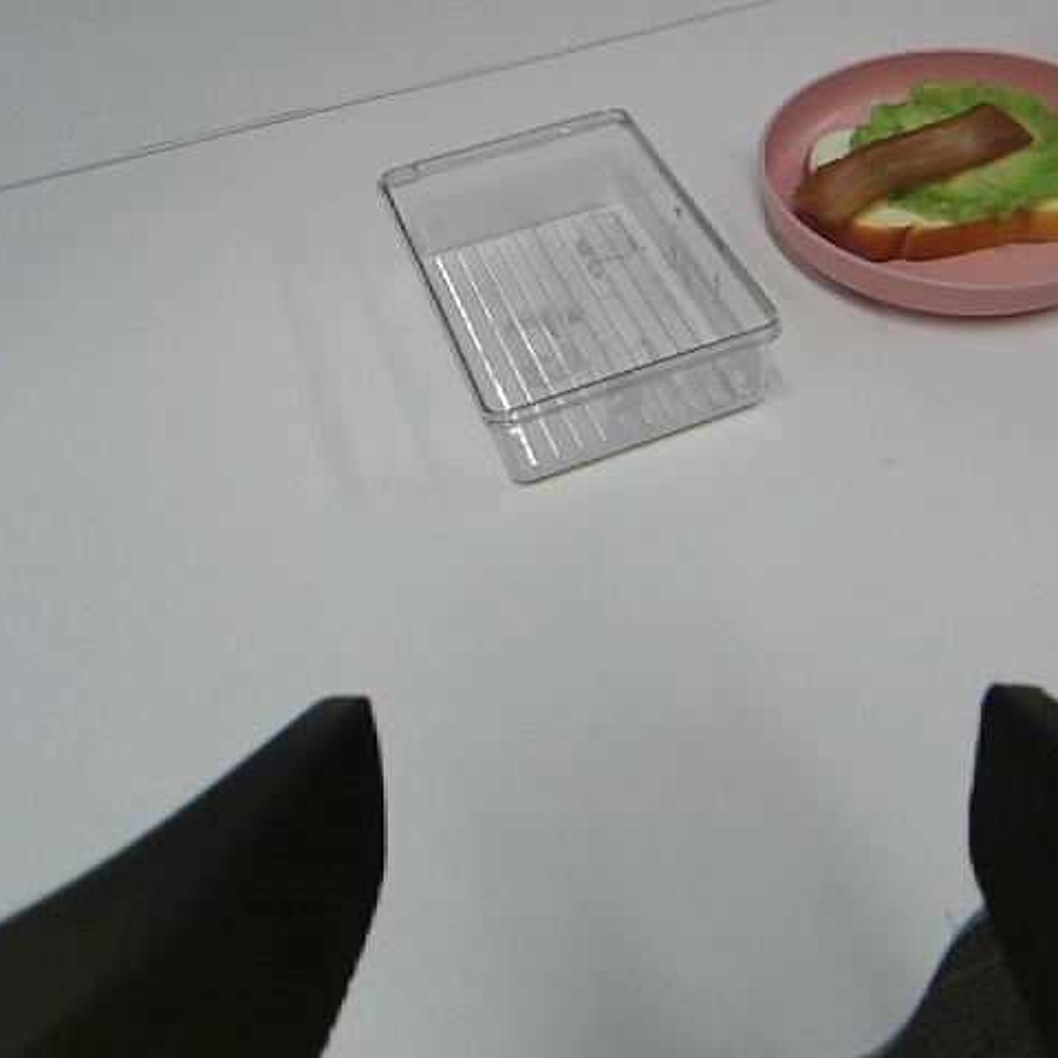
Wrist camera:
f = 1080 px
In the real world, how long is the smooth bacon strip near 840,188 (inches)?
4.9 in.

How far from the camera would you say the toy bread slice near 884,232 is (inches)?
21.3 in.

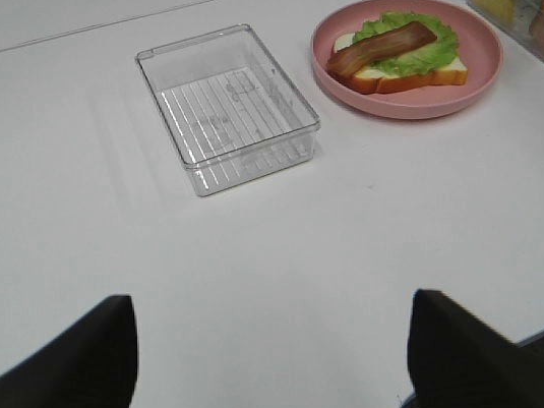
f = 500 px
How far from the camera would you say the glossy pink plastic plate near 481,52 is (inches)?
22.5 in.

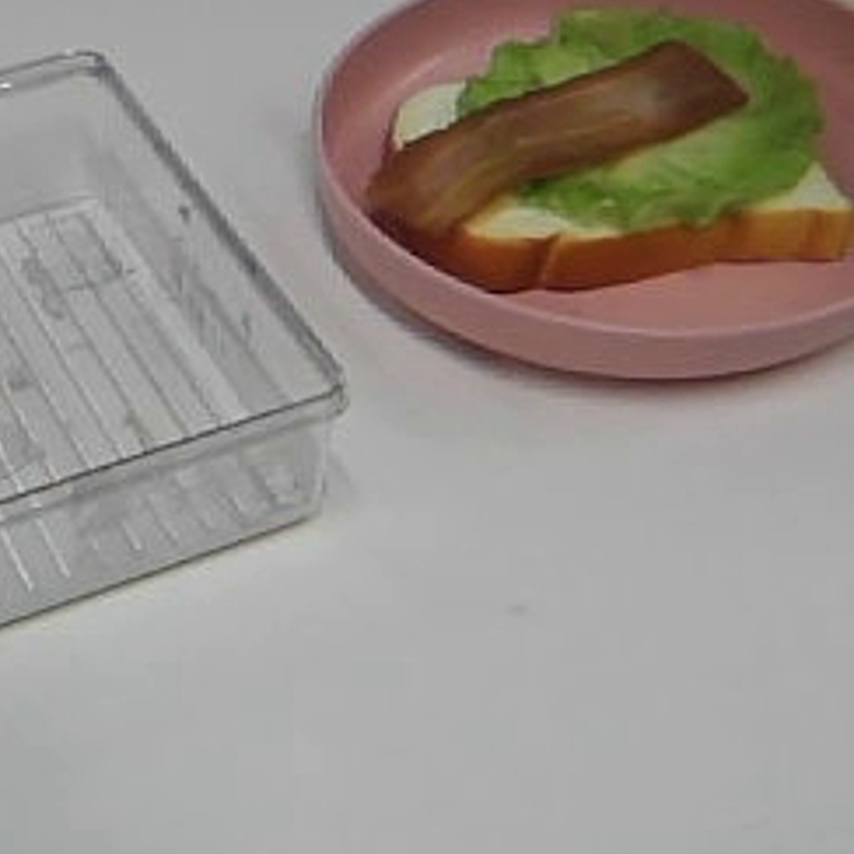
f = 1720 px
How far from the camera would you say the toy bread slice near 512,246 is (inches)?
21.3 in.

